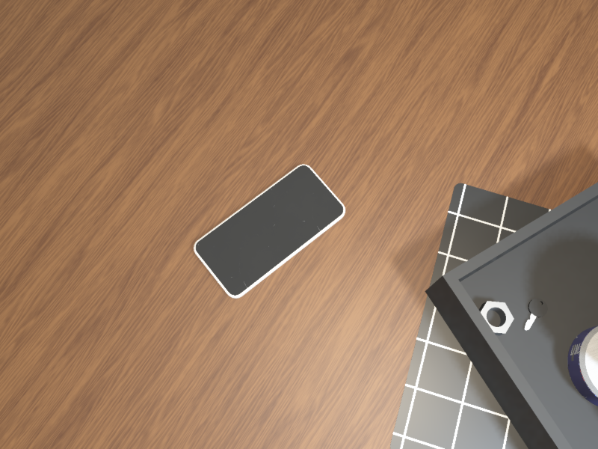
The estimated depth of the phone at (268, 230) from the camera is 67.2 cm.
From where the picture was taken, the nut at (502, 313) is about 64.7 cm away.
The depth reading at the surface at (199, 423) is 61.7 cm.
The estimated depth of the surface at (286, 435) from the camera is 61.6 cm.
